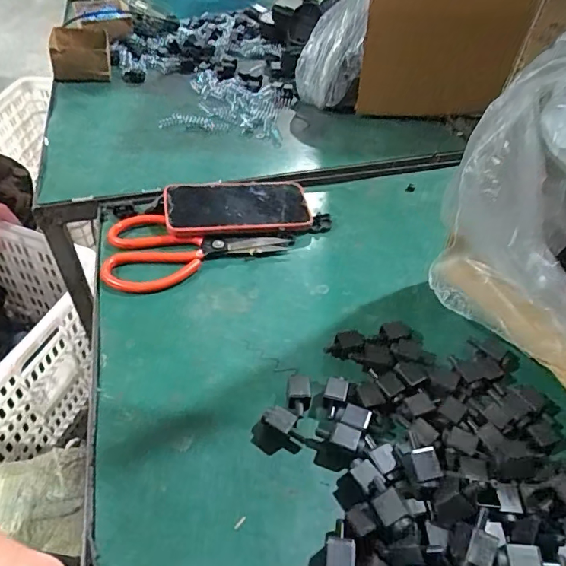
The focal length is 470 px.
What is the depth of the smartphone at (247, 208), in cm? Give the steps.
Opposite edges: (163, 211), (307, 205)
Actual size parallel to the image plane ≈ 16.4 cm
Apparent size = √((307 − 163)² + (211 − 205)²) = 144 px
Distance = focal length × actual size ÷ apparent size = 470 × 16.4 ÷ 144 = 53.5 cm
